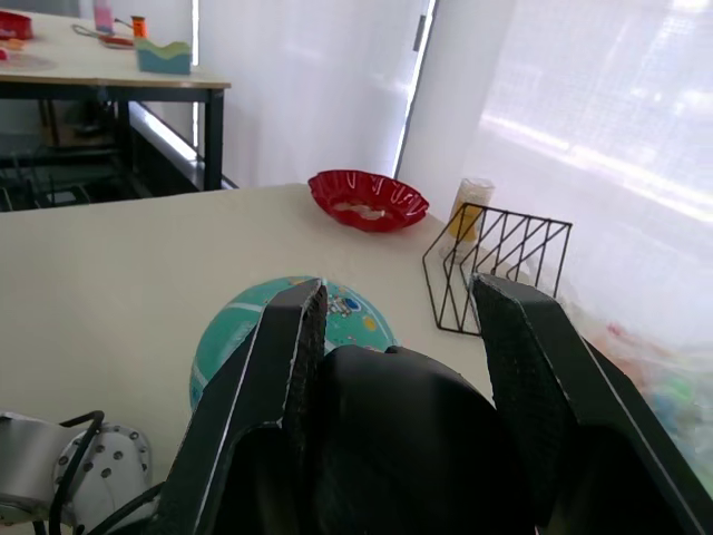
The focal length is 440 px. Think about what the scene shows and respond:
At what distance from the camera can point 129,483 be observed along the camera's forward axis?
0.27m

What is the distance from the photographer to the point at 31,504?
256 mm

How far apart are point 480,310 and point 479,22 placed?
982 millimetres

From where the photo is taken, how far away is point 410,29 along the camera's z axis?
1.06m

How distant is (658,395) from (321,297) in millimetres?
582

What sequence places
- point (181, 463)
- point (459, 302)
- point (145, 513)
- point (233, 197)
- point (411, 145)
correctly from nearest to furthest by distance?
point (181, 463)
point (145, 513)
point (459, 302)
point (233, 197)
point (411, 145)

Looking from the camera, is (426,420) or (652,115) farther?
(652,115)

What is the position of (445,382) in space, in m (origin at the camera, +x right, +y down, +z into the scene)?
(0.016, 0.021, 0.079)

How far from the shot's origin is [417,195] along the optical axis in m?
0.94

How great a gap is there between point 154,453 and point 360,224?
53.1 centimetres

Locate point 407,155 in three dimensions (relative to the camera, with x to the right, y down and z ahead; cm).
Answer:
(12.8, -28.6, 111.8)

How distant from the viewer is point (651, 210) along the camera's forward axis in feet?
2.31

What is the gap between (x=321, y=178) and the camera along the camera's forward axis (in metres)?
0.92

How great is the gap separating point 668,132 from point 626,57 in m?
0.14

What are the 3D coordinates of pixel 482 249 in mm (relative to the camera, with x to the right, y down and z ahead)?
(242, -35, 841)

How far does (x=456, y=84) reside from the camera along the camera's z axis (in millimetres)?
965

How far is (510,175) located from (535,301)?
890 millimetres

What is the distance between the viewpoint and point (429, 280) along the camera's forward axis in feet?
2.33

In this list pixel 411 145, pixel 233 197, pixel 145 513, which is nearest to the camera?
pixel 145 513

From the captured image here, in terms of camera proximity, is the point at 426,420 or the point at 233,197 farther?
the point at 233,197

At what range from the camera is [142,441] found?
0.980ft

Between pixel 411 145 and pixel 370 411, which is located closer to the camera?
pixel 370 411

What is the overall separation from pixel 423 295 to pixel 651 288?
39.4cm
